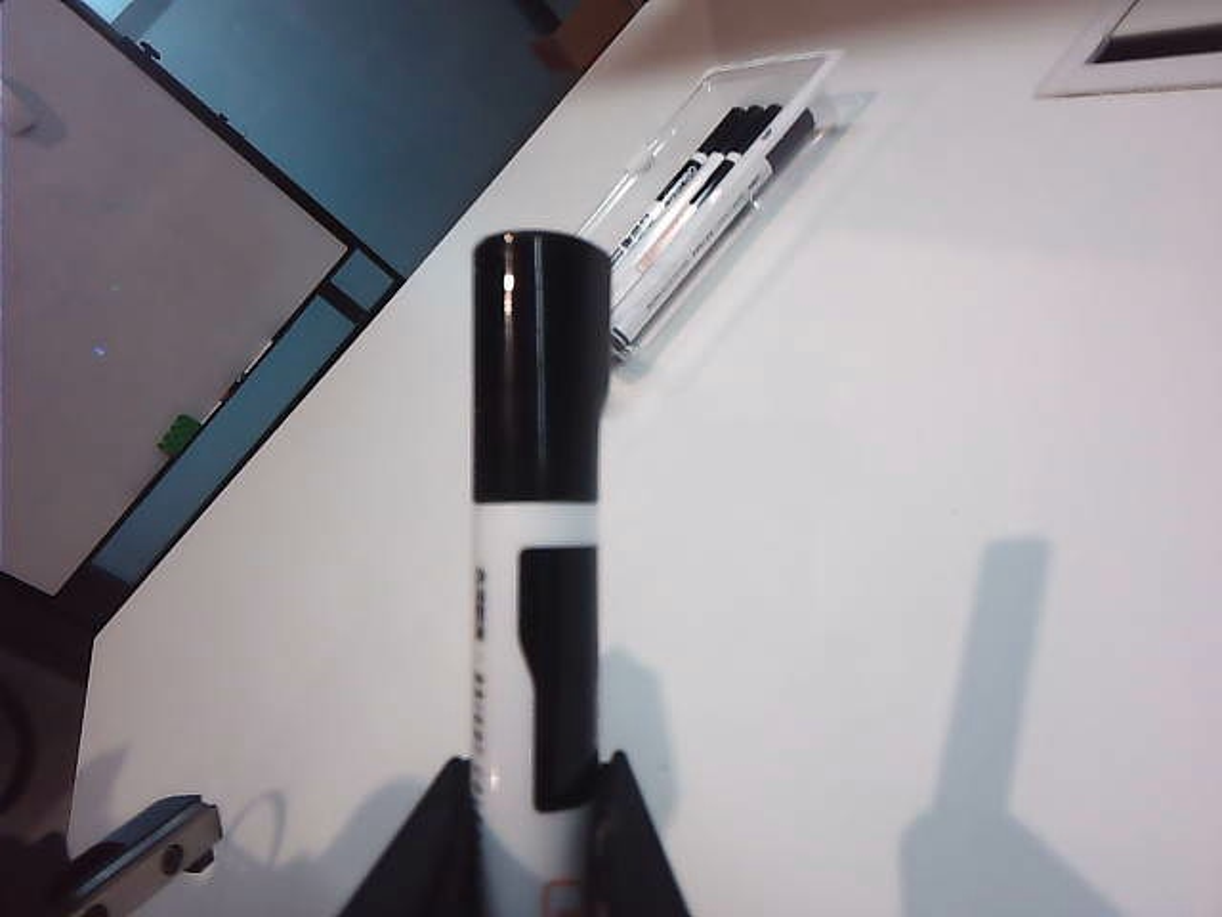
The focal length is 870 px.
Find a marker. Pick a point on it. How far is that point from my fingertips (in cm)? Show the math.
Where the fingertips would meet: pixel (540, 794), depth: about 9.6 cm
Marker: pixel (541, 281), depth: about 9.6 cm
Forward = object depth - fingertip depth = 9.6 - 9.6 = 0.0 cm
Right of the fingertips: about 0.0 cm
Down from the fingertips: about -5.6 cm
Distance = sqrt(forward^2 + right^2 + down^2) = sqrt(0.0^2 + 0.0^2 + (-5.6)^2) = 5.6 cm
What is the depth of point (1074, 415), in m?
0.227
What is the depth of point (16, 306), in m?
2.015
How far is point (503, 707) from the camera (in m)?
0.099
